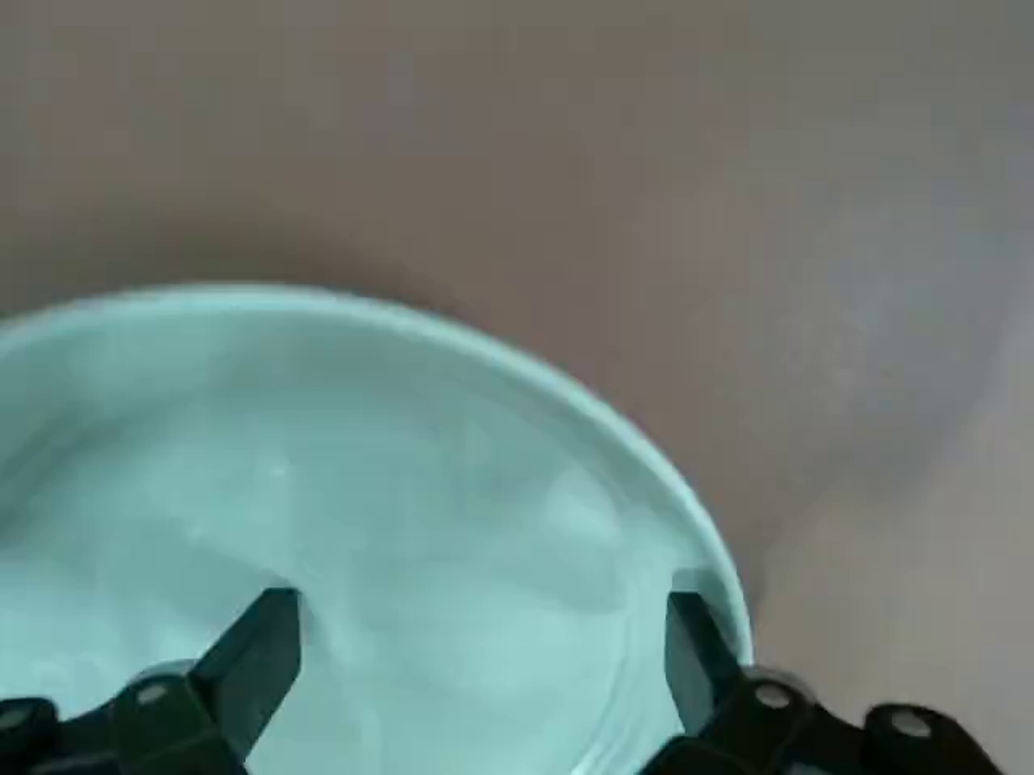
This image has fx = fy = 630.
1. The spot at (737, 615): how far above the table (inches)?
Measured up from the table, the spot at (737, 615) is at 0.8 inches.
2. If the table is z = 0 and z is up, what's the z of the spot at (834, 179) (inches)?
Measured up from the table, the spot at (834, 179) is at 0.0 inches.
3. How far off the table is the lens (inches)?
The lens's height over the table is 5.0 inches.
